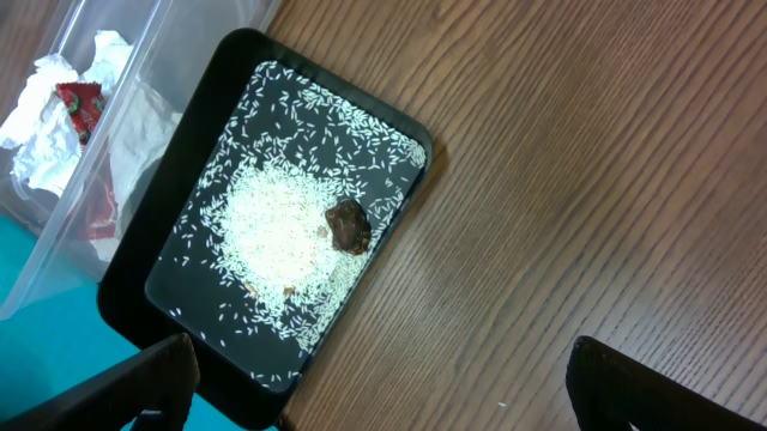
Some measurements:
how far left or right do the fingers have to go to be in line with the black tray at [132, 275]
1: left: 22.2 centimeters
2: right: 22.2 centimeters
1
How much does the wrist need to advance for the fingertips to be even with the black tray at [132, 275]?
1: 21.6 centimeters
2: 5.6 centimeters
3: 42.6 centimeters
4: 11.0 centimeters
1
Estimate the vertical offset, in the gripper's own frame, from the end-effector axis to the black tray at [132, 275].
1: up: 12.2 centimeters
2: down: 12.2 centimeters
2
